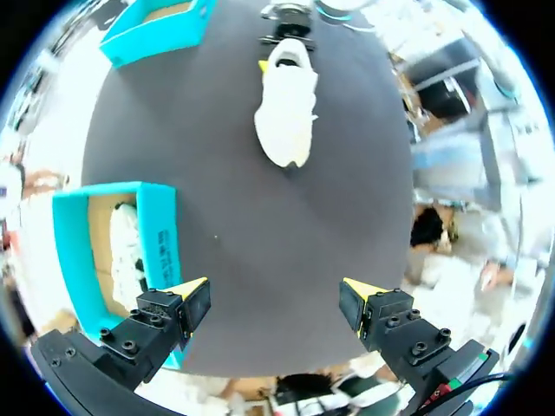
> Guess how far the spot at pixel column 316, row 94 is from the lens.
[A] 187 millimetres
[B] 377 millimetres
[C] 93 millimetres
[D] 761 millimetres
[B]
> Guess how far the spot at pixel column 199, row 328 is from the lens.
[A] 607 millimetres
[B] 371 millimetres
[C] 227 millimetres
[B]
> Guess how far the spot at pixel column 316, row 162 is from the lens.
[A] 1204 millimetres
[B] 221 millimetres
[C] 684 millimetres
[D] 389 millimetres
[D]
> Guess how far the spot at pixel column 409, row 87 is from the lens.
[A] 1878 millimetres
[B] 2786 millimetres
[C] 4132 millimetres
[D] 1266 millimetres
[D]
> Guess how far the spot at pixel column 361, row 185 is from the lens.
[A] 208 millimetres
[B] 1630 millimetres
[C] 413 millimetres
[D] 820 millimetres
[C]
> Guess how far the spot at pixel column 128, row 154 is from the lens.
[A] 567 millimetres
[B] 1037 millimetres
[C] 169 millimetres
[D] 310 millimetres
[D]
